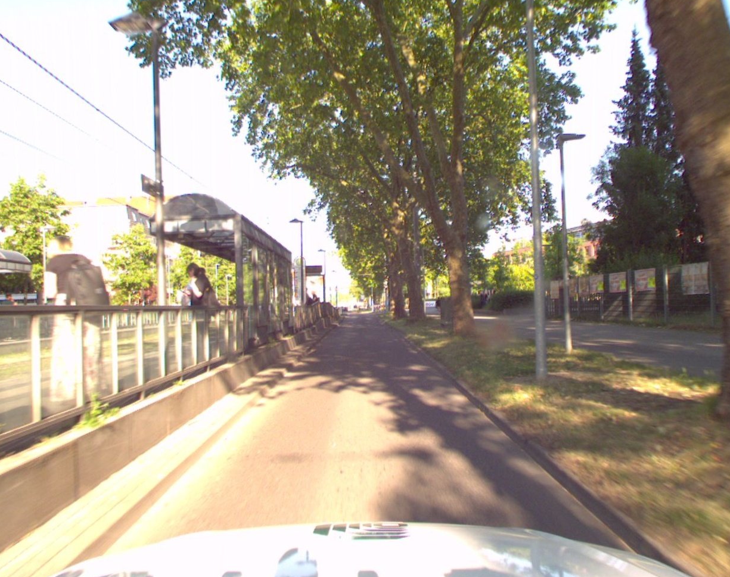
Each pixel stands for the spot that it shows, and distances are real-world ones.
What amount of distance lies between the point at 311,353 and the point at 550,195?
65.6ft

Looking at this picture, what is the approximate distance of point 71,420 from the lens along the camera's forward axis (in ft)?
14.8

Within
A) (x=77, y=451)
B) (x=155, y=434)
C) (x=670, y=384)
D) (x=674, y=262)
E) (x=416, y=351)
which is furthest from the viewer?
(x=674, y=262)

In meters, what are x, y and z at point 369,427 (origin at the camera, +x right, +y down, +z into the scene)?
(0.04, 1.65, 6.87)

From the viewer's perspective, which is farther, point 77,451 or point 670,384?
point 670,384

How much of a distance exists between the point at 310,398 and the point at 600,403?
14.1ft

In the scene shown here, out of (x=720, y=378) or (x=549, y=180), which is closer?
(x=720, y=378)

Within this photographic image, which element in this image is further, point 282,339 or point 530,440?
point 282,339

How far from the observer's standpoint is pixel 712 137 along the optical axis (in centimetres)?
482

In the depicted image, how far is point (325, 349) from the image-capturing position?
18.3m

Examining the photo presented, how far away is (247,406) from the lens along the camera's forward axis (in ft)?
26.7

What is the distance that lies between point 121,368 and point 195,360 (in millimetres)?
2346

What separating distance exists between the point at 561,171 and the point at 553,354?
3890mm

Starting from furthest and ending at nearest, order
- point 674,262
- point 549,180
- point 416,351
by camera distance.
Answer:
point 674,262, point 549,180, point 416,351

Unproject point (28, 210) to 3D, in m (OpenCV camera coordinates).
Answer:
(-22.87, -5.21, 38.79)

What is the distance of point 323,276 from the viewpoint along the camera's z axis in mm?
35811

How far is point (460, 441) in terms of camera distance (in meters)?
6.17

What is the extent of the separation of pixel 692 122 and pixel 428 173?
12195mm

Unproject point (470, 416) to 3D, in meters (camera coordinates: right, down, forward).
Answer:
(1.36, 1.65, 7.47)

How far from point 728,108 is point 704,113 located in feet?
0.54

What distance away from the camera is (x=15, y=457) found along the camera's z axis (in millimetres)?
3484

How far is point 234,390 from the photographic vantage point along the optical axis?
8962 mm

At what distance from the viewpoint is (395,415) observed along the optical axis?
25.1 ft
